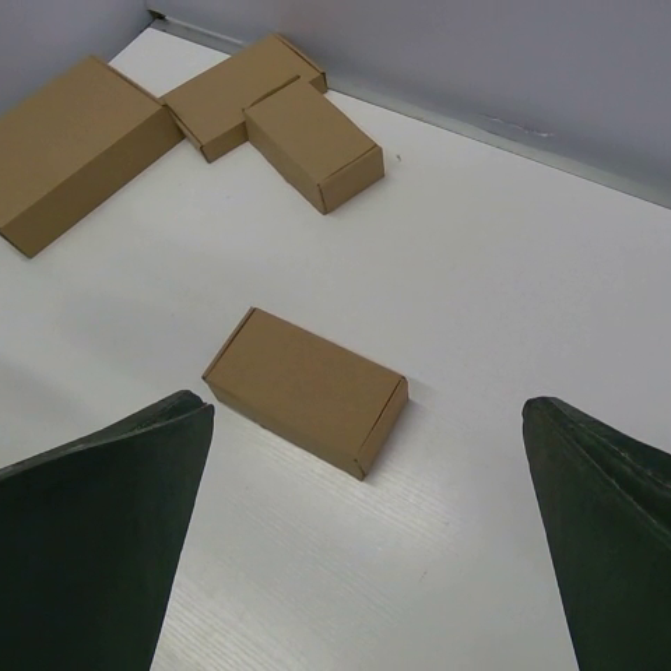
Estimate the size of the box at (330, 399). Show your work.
Real size ≈ 18.5 cm
Edge pixels: (226, 343), (389, 432)
Apparent size = √((389 - 226)² + (432 - 343)²) = 186 px
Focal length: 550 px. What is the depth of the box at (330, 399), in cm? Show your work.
Depth = focal length · real size / apparent size = 550 · 18.5 / 186 = 54.7 cm
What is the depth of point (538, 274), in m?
0.611
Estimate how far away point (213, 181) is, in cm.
72.9
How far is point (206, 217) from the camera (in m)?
0.702
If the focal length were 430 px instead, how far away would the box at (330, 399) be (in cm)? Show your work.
Depth = focal length · real size / apparent size = 430 · 18.5 / 186 = 42.8 cm
